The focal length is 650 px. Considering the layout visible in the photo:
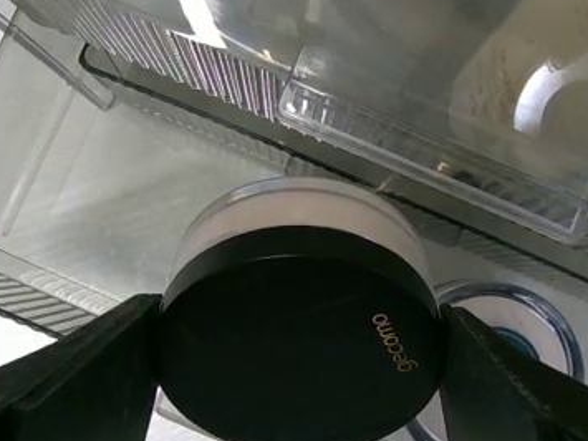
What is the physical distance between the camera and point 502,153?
13.5cm

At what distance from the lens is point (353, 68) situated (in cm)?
14.0

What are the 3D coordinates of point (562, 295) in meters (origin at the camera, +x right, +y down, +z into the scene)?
(0.123, 0.035, 0.292)

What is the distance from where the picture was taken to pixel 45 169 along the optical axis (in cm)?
29.8

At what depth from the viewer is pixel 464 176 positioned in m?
0.14

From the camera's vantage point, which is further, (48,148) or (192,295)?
(48,148)

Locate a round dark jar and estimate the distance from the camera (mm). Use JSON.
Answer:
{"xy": [298, 329], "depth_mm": 130}

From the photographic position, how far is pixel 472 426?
0.343 feet

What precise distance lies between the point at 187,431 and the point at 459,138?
0.21m

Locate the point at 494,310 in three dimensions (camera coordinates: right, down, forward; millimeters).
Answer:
(66, 30, 211)

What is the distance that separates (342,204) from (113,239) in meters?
0.18

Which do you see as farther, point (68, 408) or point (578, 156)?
point (578, 156)

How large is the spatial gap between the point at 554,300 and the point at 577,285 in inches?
1.34

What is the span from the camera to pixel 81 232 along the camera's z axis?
0.970ft

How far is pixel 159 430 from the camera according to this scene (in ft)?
0.95

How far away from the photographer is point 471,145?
0.14 meters

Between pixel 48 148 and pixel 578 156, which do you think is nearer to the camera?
pixel 578 156

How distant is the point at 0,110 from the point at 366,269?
0.471ft
